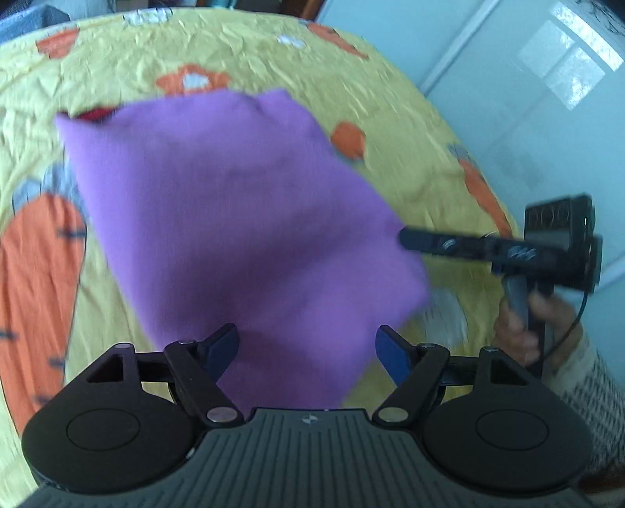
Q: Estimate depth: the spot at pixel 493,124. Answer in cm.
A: 62.0 cm or so.
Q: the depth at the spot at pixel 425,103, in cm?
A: It's 51.2 cm away.
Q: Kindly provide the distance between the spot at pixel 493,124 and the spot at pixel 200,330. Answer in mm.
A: Approximately 848 mm.
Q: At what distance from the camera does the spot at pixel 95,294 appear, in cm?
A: Estimated at 15.7 cm.
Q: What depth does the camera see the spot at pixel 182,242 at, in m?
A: It's about 0.163 m away.
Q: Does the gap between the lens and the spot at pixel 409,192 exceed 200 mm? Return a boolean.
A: True
